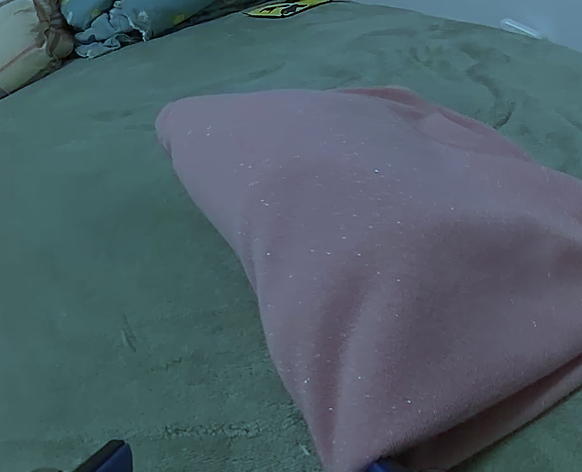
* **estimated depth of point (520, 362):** 145 mm
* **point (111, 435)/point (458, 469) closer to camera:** point (458, 469)
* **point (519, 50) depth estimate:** 567 mm
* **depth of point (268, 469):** 153 mm
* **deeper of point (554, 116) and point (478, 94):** point (478, 94)
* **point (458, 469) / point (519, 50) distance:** 602 mm
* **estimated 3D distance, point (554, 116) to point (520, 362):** 312 mm
